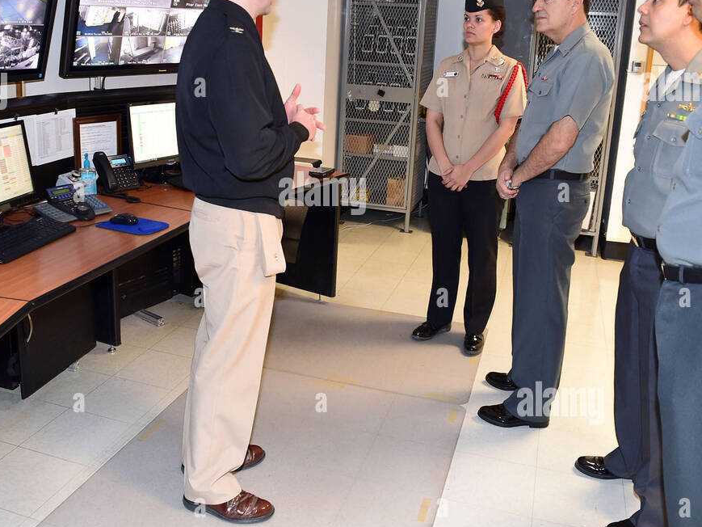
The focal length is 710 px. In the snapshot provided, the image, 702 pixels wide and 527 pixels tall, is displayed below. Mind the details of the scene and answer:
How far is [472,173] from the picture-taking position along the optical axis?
3.50 metres

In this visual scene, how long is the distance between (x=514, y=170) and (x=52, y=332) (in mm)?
2070

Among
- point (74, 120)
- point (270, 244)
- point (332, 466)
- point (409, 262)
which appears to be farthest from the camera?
point (409, 262)

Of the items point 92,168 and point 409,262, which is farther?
point 409,262

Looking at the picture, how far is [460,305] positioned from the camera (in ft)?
14.4

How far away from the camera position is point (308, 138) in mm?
2215

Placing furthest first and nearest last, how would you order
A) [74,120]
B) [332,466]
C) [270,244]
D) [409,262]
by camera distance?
1. [409,262]
2. [74,120]
3. [332,466]
4. [270,244]

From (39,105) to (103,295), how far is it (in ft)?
2.97

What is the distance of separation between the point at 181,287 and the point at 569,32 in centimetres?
253

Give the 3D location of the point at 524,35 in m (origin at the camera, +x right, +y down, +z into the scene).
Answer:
(1.39, -1.83, 5.67)

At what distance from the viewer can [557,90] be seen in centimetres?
276

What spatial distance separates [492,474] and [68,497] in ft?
4.89

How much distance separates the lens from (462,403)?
3.19m

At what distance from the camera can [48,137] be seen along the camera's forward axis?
3090 millimetres

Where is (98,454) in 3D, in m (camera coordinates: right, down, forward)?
(-0.93, 0.70, 2.61)

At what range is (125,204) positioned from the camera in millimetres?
3219

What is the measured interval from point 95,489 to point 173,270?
1.86 m

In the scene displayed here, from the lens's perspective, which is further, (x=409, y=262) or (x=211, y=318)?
(x=409, y=262)

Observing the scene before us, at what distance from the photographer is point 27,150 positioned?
285 cm

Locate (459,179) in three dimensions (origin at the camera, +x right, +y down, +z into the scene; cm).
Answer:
(53, -42, 352)

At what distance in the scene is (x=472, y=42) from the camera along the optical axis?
3.60 meters

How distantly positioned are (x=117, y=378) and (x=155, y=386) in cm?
19

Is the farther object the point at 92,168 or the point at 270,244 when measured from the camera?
the point at 92,168
